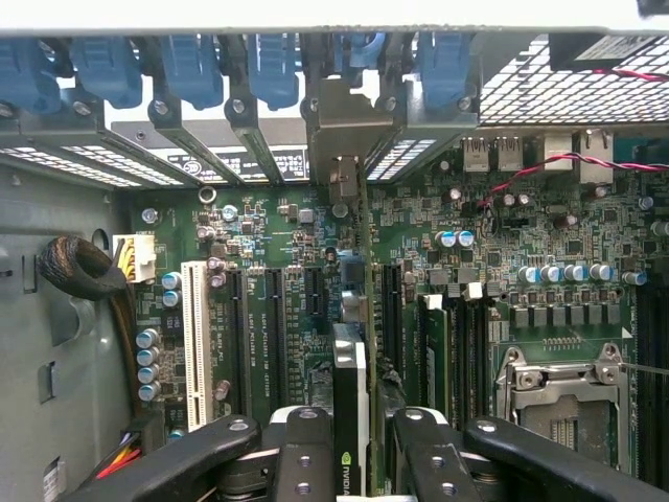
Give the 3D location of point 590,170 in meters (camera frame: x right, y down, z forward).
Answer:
(0.123, -0.041, 0.195)

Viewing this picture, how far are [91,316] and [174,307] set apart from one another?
4.0 cm

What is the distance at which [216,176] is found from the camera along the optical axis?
204 millimetres

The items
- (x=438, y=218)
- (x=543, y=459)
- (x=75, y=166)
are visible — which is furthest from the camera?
(x=438, y=218)

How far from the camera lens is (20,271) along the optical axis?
0.477 ft

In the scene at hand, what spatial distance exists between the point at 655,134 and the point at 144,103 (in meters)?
0.24

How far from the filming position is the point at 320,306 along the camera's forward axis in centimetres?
22.0

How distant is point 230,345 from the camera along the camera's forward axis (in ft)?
0.72

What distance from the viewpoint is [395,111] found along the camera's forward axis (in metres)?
0.11

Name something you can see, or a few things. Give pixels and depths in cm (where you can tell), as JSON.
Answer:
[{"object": "gpu", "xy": [354, 419]}, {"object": "pale metal bracket", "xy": [346, 136], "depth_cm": 12.1}, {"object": "motherboard", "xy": [544, 241], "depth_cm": 22.5}]

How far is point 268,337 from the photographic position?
0.22 meters

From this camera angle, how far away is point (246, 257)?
21.9cm

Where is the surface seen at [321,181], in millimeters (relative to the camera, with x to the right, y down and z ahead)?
(-6, -38, 210)

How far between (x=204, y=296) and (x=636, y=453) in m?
0.26

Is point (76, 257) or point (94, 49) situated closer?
point (94, 49)

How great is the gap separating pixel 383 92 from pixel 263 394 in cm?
16.9

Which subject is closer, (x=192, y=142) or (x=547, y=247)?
(x=192, y=142)

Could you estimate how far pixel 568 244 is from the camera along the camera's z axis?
0.23 meters
